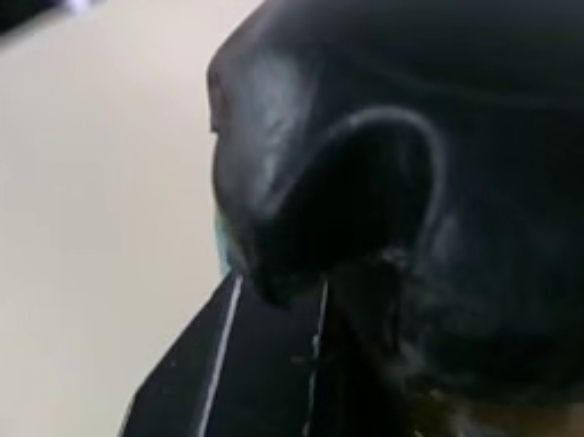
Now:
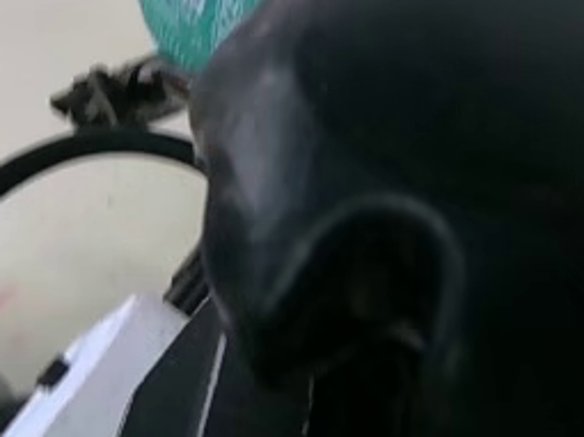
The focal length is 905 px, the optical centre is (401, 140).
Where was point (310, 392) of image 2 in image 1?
on the gripper
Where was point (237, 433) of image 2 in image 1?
on the gripper
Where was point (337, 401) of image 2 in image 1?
on the gripper
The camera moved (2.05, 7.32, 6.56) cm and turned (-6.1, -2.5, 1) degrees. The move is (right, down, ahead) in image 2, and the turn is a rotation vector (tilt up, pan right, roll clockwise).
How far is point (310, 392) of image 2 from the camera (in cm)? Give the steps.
In image 1: it moves with the camera, so can't triangulate
Depth by eye ~ 6.5 cm
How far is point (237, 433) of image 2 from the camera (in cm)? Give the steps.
In image 1: it moves with the camera, so can't triangulate
Depth by eye ~ 6.3 cm
